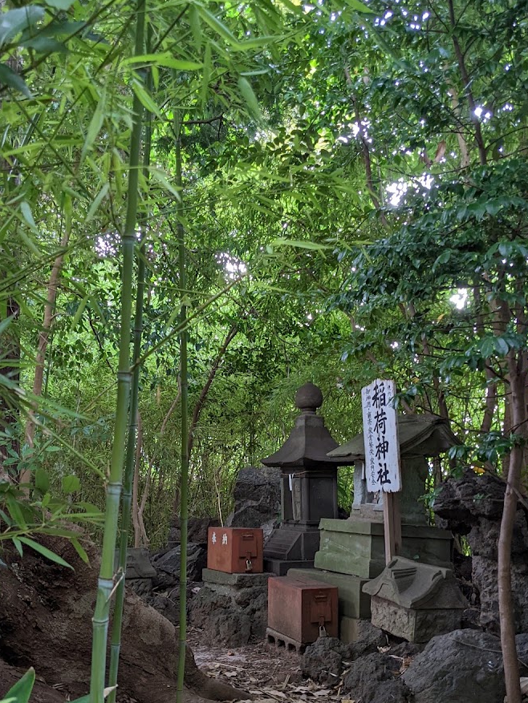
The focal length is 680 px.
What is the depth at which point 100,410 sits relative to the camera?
6251 millimetres

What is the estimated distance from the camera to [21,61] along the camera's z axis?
5.12 ft

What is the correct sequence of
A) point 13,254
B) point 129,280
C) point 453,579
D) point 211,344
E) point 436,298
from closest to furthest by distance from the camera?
1. point 129,280
2. point 13,254
3. point 436,298
4. point 453,579
5. point 211,344

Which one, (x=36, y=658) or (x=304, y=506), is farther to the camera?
(x=304, y=506)

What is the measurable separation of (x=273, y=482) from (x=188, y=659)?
14.9ft

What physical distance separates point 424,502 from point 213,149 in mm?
2547

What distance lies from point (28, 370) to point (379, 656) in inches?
125

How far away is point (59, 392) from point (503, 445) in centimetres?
423

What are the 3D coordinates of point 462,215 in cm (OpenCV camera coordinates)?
(68, -47, 236)

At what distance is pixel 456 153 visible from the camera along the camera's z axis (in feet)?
17.4

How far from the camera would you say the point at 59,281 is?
5.60 ft

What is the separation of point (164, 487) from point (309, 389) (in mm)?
3314

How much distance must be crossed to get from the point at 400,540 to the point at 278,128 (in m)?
2.52

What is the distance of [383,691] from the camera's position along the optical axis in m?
3.18

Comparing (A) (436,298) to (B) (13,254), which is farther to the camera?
(A) (436,298)

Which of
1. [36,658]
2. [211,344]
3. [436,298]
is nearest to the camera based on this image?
[36,658]

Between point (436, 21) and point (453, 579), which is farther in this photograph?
point (453, 579)

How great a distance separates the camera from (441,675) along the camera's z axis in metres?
3.17

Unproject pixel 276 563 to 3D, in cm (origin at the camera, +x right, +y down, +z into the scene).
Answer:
(10, 173, 553)

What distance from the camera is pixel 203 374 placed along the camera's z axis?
307 inches

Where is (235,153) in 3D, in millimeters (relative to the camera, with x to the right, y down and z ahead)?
(-155, -1074, 3720)

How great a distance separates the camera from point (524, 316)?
3.23 metres

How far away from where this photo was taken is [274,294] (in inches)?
228
